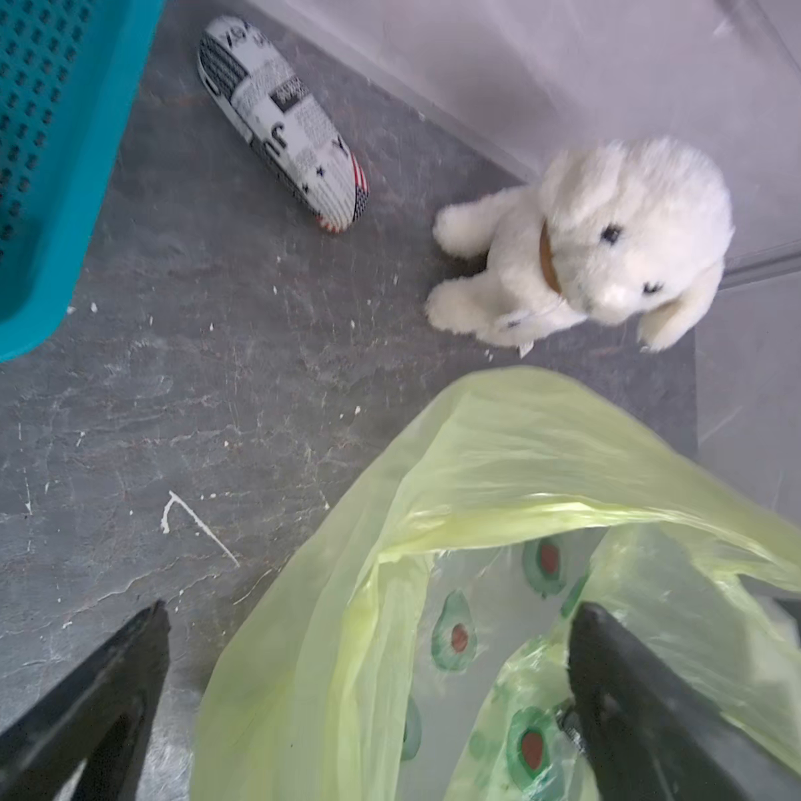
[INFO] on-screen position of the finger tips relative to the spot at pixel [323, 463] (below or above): below
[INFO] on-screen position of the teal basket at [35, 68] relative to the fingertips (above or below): above
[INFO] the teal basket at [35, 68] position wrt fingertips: 207 mm to the left / 126 mm up / 267 mm forward
